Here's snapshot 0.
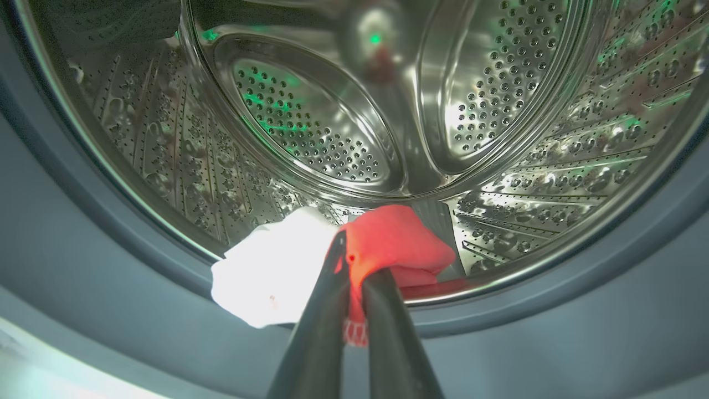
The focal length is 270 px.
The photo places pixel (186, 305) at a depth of 6.9 inches.
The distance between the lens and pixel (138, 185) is 7.8 inches.
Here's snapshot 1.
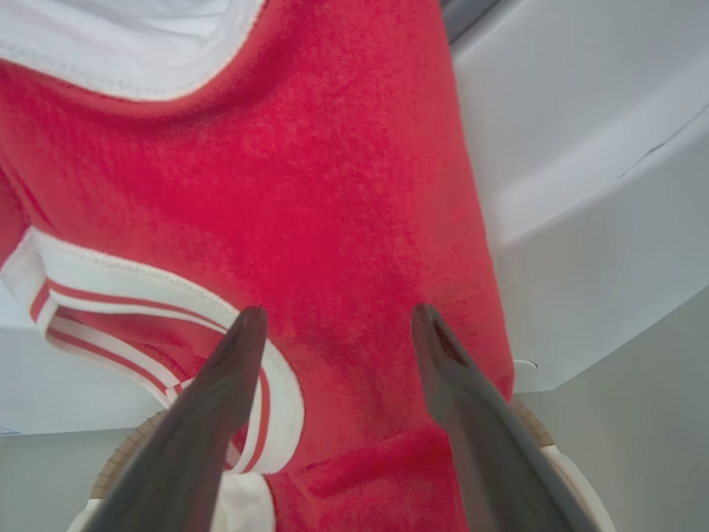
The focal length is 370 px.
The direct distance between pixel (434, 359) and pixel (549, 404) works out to 17.5 inches.
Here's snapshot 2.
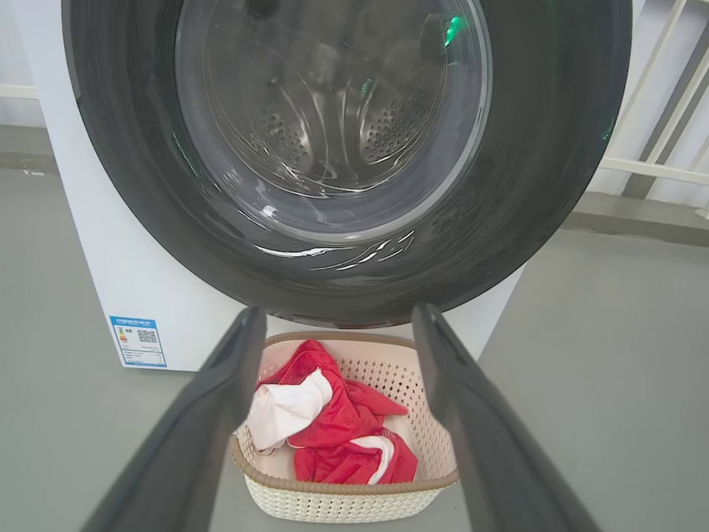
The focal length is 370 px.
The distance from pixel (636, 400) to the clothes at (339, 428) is 26.1 inches.
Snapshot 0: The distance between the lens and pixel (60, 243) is 5.6 inches.
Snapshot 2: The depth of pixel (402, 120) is 17.3 inches.
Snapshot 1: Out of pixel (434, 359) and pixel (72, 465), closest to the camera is pixel (434, 359).
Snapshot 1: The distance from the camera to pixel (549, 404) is 17.5 inches.
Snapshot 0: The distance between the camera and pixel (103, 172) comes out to 7.0 inches.
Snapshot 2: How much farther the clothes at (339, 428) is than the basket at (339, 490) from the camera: 4.9 inches.
